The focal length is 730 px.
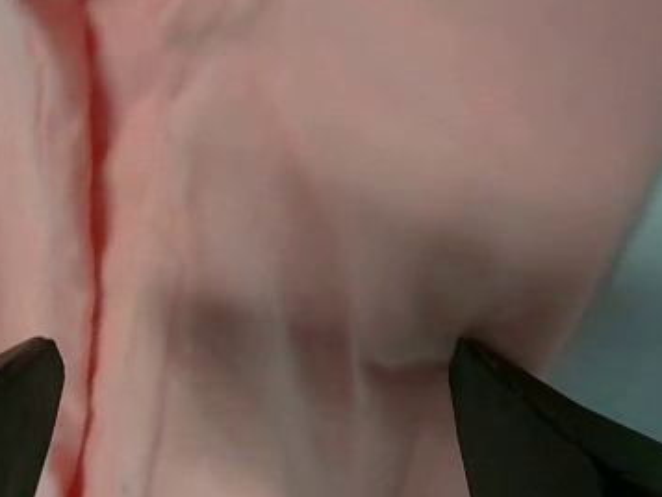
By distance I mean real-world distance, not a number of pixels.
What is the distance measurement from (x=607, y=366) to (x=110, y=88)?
0.125 meters

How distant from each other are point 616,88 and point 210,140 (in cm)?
8.0

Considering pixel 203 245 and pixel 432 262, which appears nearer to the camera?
pixel 432 262

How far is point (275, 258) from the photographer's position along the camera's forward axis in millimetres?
157

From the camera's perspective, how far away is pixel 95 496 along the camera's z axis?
20.6cm

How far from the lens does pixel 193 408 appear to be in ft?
0.601

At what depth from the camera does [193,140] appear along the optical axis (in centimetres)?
15.8

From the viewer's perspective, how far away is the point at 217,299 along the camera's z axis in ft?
0.546

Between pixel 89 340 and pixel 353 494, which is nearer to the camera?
pixel 353 494

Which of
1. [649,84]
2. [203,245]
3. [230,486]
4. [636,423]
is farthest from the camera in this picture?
[230,486]

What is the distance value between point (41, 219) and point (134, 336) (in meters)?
0.040

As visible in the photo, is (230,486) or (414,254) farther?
(230,486)

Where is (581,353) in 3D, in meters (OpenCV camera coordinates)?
(0.047, 0.020, 0.139)

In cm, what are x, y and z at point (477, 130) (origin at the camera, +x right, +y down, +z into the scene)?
(2.6, -2.1, 13.1)

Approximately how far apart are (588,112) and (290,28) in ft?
0.193

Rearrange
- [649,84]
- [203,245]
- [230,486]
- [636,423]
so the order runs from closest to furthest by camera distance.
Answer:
1. [649,84]
2. [636,423]
3. [203,245]
4. [230,486]

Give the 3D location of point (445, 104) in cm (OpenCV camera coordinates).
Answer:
(2.0, -2.6, 13.3)

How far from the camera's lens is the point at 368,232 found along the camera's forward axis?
145mm

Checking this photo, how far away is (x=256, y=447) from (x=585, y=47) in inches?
4.55

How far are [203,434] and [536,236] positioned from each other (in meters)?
0.101

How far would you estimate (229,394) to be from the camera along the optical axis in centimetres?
17.6

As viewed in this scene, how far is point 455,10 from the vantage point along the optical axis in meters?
0.130

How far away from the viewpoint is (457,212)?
0.443 ft
